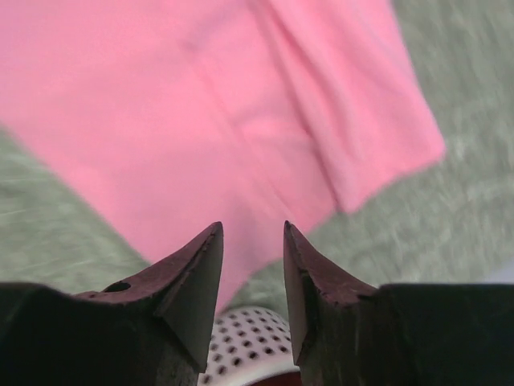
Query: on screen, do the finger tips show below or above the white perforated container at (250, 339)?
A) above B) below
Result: A)
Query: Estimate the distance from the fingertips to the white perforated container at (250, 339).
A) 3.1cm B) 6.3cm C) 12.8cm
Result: C)
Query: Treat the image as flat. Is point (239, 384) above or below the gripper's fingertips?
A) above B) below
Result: B)
